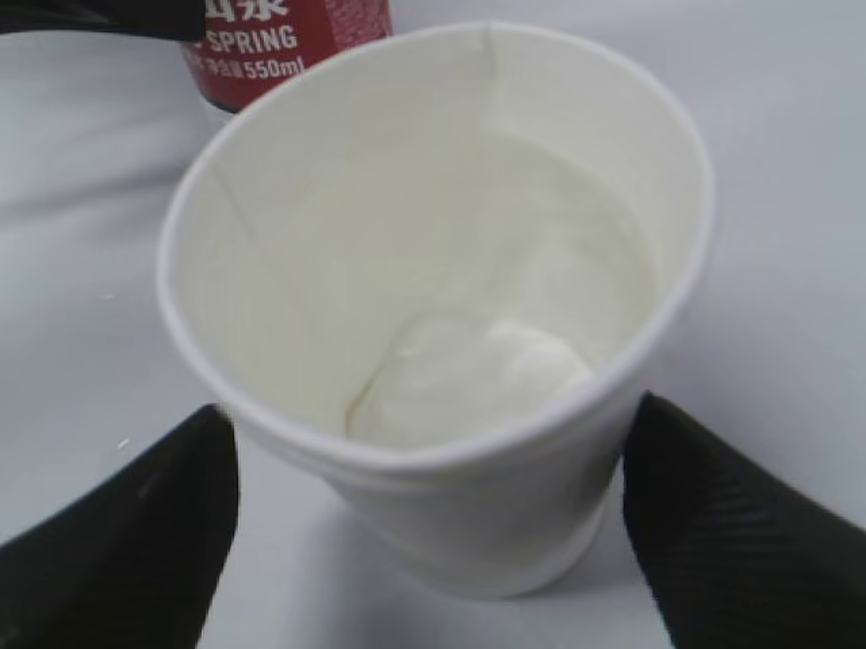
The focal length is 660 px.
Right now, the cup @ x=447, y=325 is 44 mm from the gripper tips.
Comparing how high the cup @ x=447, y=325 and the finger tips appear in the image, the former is higher.
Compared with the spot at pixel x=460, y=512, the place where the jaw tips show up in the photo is higher.
